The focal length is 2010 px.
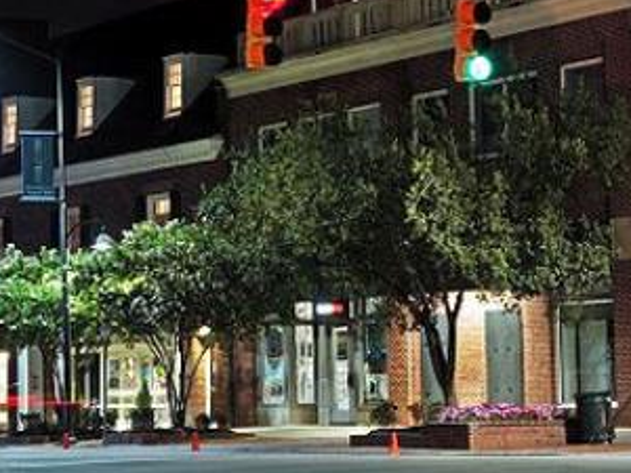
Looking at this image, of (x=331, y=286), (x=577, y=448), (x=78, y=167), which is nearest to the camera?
(x=577, y=448)

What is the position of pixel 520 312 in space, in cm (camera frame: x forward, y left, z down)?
(4011, -401, 148)

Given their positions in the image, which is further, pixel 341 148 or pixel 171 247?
pixel 171 247

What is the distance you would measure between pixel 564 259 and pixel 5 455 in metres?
11.7

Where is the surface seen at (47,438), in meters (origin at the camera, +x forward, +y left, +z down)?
(44.90, 5.99, 4.52)

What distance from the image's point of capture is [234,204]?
39479mm

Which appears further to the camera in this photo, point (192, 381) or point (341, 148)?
point (192, 381)

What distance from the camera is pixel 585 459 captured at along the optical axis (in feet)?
92.7

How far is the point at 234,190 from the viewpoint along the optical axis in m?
39.1

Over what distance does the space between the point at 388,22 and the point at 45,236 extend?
14.5 metres

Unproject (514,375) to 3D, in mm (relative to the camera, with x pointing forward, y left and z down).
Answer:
(40727, -3941, 2756)

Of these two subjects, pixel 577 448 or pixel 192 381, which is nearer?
pixel 577 448

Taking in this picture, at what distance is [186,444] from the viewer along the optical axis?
39.2m

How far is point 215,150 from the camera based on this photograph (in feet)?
159

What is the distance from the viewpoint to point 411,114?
3582 centimetres

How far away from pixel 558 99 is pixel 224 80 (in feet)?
46.6

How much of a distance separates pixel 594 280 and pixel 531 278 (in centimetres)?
341

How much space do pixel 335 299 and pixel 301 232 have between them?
28.3ft

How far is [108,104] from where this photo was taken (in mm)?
54247

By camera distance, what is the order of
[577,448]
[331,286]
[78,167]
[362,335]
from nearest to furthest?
[577,448], [331,286], [362,335], [78,167]

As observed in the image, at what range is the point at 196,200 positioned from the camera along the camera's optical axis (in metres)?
48.9

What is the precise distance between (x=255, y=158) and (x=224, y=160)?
926cm

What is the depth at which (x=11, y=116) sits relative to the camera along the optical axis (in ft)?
188
